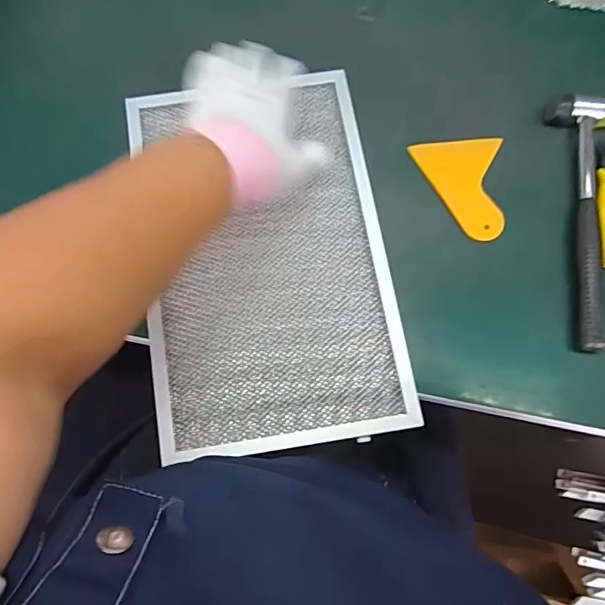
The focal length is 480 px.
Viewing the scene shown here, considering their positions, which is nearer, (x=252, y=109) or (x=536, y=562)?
(x=252, y=109)

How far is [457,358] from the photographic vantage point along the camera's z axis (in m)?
0.40

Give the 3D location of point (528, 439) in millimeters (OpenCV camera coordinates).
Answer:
(376, 231, 796)

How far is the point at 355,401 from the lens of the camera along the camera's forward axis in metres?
0.39

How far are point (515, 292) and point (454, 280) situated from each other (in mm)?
54

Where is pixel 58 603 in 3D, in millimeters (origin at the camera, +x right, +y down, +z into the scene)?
(-79, 97, 143)

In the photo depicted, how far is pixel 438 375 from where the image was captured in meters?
0.40

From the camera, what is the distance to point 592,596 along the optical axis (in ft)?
1.66

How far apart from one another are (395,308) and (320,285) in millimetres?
66

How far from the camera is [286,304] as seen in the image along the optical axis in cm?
41.4

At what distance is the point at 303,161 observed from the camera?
41.0cm

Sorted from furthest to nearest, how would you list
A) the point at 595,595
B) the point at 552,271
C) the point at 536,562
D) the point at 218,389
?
the point at 536,562, the point at 595,595, the point at 552,271, the point at 218,389

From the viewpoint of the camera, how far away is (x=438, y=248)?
17.03 inches

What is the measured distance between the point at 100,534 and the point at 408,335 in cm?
28.3

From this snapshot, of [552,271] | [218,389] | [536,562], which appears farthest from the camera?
[536,562]

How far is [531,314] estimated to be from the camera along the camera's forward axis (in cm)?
42.1

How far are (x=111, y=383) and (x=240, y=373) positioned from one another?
135 mm

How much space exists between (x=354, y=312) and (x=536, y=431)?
0.55m

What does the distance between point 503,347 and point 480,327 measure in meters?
0.03

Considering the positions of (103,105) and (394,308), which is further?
(103,105)

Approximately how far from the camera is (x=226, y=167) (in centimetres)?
32.2

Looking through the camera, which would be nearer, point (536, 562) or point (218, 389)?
point (218, 389)

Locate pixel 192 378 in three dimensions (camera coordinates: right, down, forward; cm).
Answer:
(-9.1, 6.3, 38.8)
